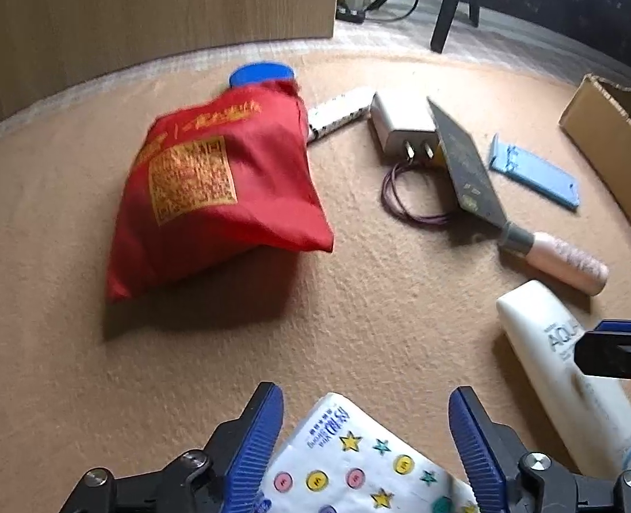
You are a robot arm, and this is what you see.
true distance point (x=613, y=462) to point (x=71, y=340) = 25.9 cm.
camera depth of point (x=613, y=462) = 9.1 cm.
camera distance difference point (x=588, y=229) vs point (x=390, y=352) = 5.0 cm.
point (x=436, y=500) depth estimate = 9.0 cm.
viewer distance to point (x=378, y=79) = 27.1 cm.
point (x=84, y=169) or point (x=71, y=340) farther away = Point (x=84, y=169).
